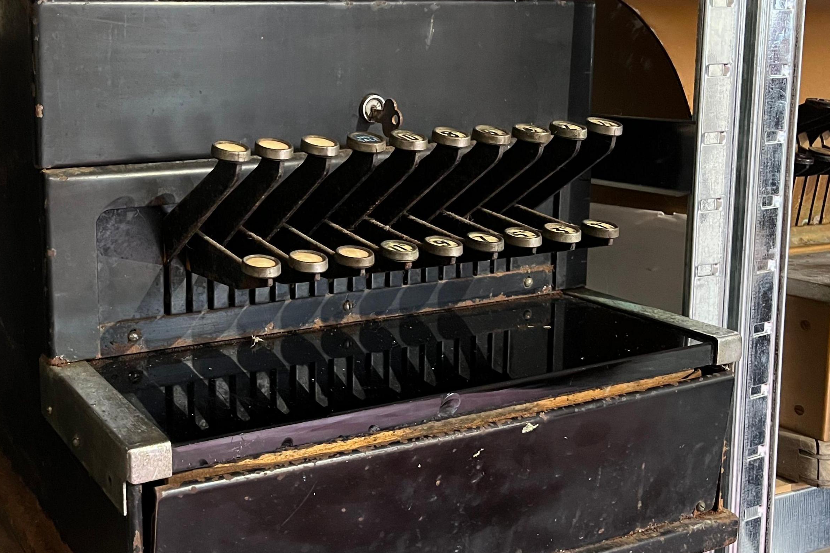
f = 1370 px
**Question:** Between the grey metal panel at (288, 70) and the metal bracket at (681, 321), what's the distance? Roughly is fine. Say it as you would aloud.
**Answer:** Twenty-seven centimetres.

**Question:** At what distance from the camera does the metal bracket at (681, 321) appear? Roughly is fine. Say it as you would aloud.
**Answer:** Seventy-nine centimetres.

